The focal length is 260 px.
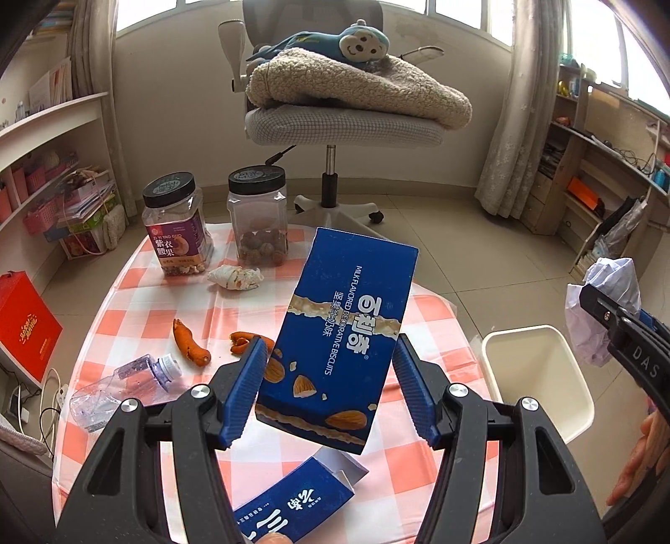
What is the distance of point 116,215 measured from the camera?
892 millimetres

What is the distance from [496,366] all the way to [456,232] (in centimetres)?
84.4

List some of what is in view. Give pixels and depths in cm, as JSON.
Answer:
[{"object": "bin", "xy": [540, 347], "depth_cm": 36.7}, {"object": "office chair", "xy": [335, 121], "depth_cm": 41.6}, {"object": "wrapper wad", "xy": [235, 276], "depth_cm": 38.2}, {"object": "blue biscuit box", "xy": [348, 335], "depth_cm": 11.3}, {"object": "checked table", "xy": [138, 306], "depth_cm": 35.8}, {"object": "orange peel", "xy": [191, 343], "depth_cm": 29.6}]

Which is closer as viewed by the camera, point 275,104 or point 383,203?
point 275,104

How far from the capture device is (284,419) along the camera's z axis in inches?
4.20

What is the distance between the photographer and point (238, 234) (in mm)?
399

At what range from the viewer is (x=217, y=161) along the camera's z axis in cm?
108.6

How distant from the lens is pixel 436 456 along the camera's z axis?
0.22 meters

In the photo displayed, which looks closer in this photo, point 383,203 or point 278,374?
point 278,374

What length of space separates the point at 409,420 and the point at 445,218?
1.16 meters

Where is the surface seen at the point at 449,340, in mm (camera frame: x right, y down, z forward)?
(176, 92, 344)

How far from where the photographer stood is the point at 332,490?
169 mm

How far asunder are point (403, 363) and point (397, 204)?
1277 millimetres

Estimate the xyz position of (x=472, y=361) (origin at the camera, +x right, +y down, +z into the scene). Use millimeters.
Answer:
(205, 120, 315)

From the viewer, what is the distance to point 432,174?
131.1 centimetres

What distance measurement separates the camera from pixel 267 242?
0.42m

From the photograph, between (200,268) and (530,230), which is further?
(530,230)

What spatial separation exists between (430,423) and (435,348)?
0.30 meters
